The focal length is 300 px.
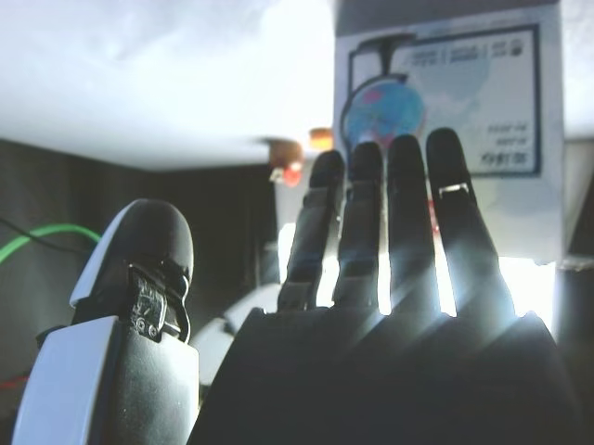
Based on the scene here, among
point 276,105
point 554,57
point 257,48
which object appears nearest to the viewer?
point 554,57

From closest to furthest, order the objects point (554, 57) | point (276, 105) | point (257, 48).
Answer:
1. point (554, 57)
2. point (257, 48)
3. point (276, 105)

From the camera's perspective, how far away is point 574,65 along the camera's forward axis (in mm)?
239

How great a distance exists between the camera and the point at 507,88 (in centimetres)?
17.5

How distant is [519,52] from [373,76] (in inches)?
3.34

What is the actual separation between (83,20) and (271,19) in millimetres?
153

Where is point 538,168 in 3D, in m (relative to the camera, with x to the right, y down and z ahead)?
(0.126, -0.035, 0.169)

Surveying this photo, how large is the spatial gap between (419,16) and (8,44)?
0.362m

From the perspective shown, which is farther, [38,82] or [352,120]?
[38,82]

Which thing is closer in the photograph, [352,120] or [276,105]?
[352,120]

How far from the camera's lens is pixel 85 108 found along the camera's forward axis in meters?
0.425

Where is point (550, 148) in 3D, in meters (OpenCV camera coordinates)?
(0.132, -0.046, 0.167)

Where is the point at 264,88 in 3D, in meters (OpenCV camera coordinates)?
(-0.056, -0.157, 0.332)

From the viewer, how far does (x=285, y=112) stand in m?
0.395

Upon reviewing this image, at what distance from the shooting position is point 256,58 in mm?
272

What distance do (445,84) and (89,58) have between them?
328mm

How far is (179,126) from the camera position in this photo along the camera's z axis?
1.582ft

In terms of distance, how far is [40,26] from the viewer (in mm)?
239

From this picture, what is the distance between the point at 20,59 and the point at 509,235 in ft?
1.520

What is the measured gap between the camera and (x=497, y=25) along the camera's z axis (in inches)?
6.97

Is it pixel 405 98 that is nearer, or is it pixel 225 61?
pixel 405 98

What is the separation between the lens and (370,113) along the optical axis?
7.92 inches

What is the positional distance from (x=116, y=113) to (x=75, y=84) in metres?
0.092
